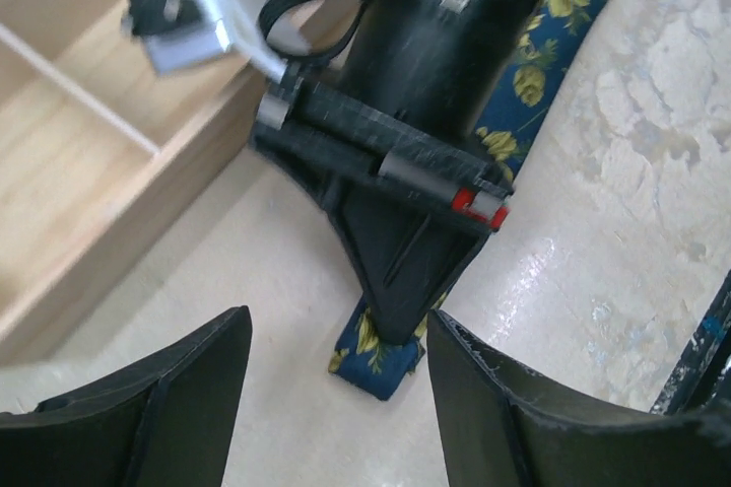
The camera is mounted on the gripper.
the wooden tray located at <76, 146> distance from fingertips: 18.8 centimeters.
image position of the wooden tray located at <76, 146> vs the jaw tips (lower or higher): Higher.
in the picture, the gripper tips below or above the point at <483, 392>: Above.
